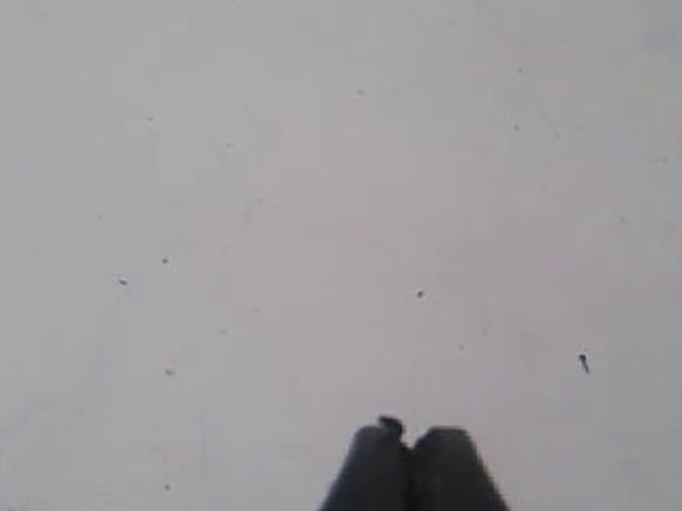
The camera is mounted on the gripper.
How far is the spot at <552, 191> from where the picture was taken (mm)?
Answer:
The depth is 403 mm.
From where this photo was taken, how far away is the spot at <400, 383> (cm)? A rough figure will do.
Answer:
Maybe 32 cm.
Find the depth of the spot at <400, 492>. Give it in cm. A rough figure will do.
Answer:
Estimated at 10 cm.
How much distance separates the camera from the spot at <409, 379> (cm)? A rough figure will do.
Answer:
33 cm or so.
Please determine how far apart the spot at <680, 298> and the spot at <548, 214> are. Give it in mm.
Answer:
Roughly 57 mm in a straight line.
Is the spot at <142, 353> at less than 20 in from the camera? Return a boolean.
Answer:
true
